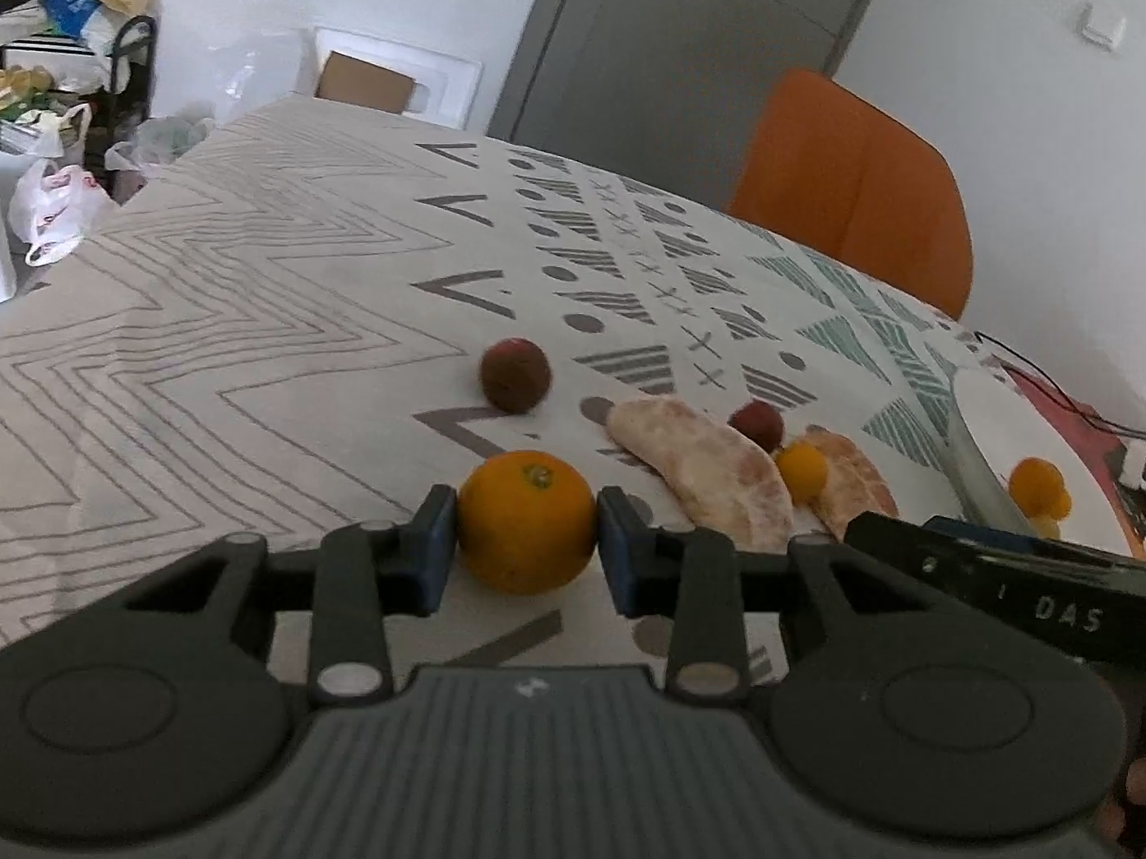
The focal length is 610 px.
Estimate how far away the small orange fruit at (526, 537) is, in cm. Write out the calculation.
Physical size ≈ 3.4 cm
Edge pixels: (526, 450), (526, 593)
Size in pixels = 593 - 450 = 143 px
Depth = focal length · physical size / size in pixels = 610 · 3.4 / 143 = 14.5 cm
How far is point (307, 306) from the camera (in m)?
0.222
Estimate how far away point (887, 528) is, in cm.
17.2
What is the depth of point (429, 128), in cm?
41.9
